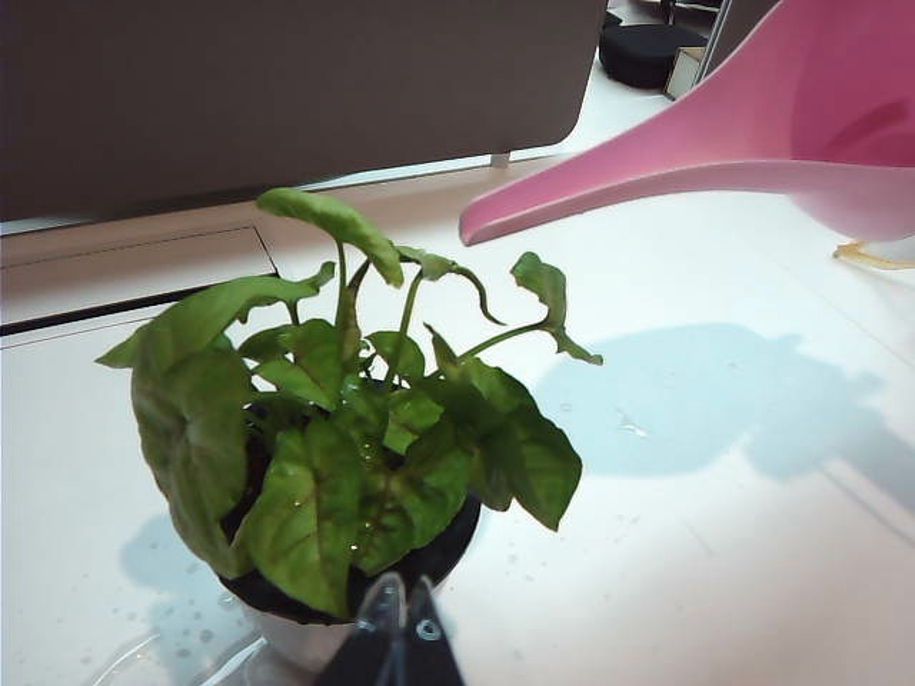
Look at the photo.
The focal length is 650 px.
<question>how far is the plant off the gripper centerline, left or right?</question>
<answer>27 mm left</answer>
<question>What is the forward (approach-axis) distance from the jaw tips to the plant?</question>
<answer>113 mm</answer>
